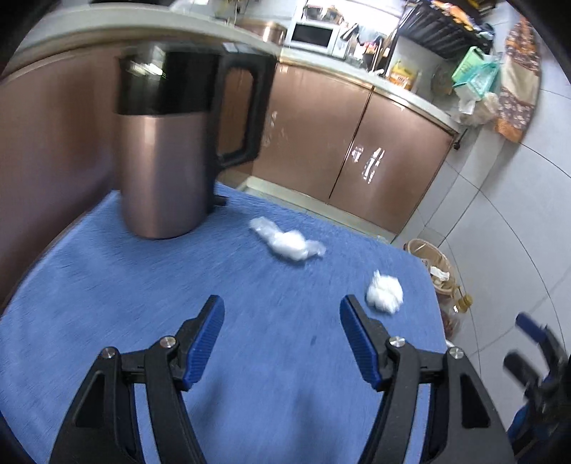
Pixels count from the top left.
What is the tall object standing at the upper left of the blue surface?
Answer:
It is a metallic, copper-toned jug or kettle with a black top and a black handle.
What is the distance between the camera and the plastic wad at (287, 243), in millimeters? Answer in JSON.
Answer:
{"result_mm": 279}
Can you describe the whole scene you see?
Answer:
You are looking over a blue surface with two crumpled white pieces and a tall metallic vessel with a black handle on it. Behind it are shiny brownish cabinets under a counter holding kitchen items, with a white tiled wall on the right. Your black gripper fingers reach in from the bottom of the view.
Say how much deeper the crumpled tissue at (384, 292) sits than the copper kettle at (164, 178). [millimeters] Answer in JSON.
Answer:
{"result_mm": 37}
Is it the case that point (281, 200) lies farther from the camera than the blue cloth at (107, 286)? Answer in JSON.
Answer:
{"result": true}
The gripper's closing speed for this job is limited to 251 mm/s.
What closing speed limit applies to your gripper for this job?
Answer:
Your gripper's closing speed is limited to 251 mm/s.
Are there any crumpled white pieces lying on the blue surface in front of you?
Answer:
Yes, there are.
